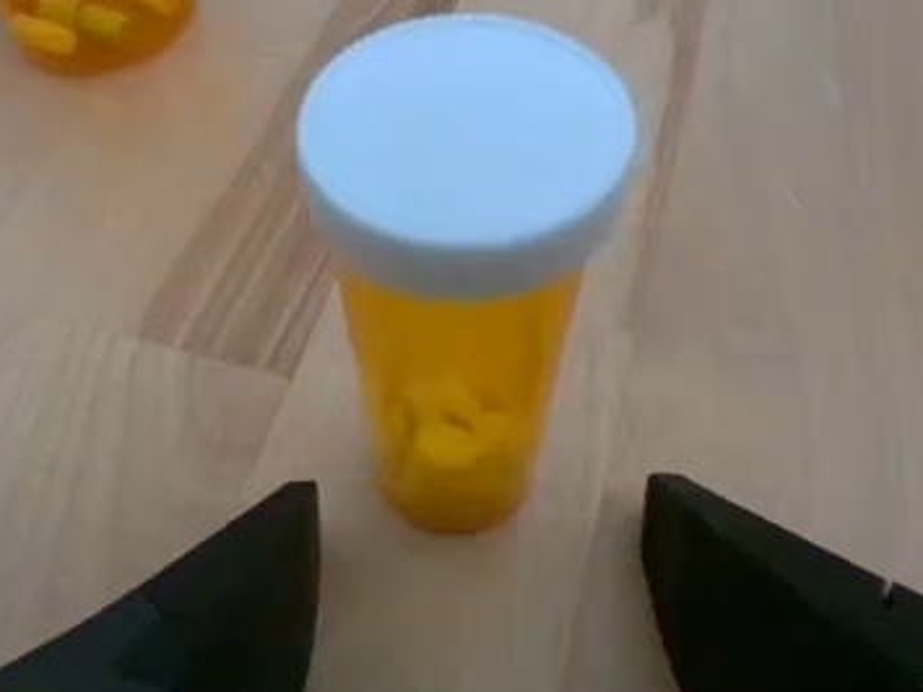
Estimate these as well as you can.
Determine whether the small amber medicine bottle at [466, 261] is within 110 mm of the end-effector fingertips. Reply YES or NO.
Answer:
YES
